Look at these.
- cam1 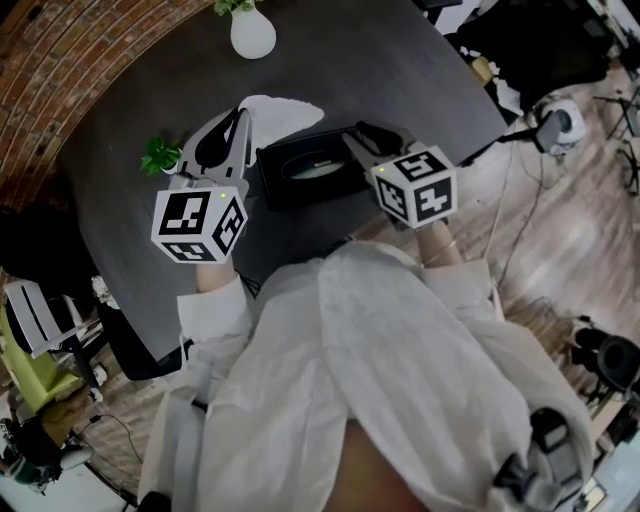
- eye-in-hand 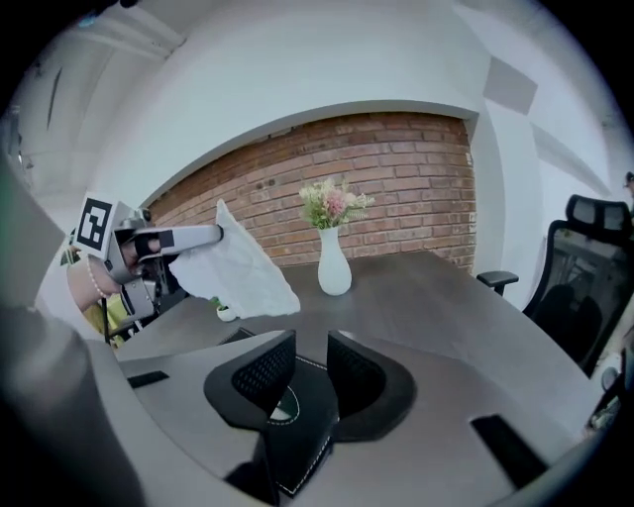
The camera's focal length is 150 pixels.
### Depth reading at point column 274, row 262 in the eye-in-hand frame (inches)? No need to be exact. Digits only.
32

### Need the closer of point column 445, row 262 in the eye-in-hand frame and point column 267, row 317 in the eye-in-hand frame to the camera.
point column 267, row 317 in the eye-in-hand frame

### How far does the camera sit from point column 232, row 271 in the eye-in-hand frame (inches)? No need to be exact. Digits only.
6

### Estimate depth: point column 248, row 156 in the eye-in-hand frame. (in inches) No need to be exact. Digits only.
26

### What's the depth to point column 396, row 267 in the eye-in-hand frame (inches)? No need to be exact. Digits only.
22

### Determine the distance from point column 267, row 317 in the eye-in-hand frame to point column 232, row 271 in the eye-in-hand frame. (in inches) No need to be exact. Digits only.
12

